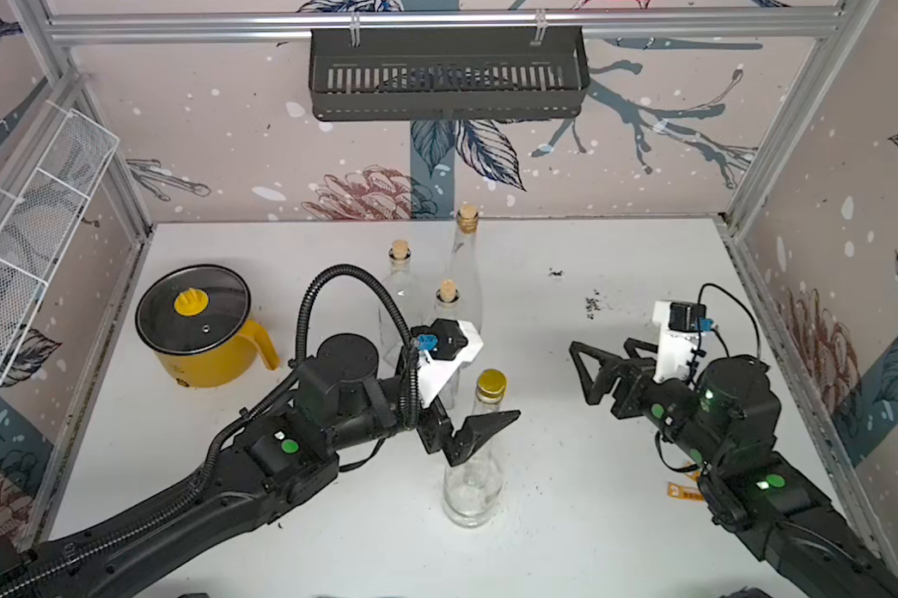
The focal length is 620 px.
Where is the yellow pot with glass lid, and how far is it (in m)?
(199, 332), 0.921 m
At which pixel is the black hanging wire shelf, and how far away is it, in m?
(351, 80), 0.949 m
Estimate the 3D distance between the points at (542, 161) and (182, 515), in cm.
91.1
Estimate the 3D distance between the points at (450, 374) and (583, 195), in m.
0.738
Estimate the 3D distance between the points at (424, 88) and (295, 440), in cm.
69.2
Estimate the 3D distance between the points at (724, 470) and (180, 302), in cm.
74.1
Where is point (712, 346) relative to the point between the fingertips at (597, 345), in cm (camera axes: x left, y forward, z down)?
-8.6, -12.2, -1.3
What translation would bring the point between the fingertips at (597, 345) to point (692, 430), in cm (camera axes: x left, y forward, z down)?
-5.6, -14.1, 7.3
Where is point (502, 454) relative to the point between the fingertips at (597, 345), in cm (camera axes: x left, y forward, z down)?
11.7, 2.6, 14.6
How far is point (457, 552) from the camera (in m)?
0.845
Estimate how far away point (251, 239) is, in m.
1.226
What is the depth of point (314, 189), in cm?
122.0
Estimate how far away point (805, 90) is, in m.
1.022
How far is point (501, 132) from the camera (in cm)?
113.0
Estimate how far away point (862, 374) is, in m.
0.919
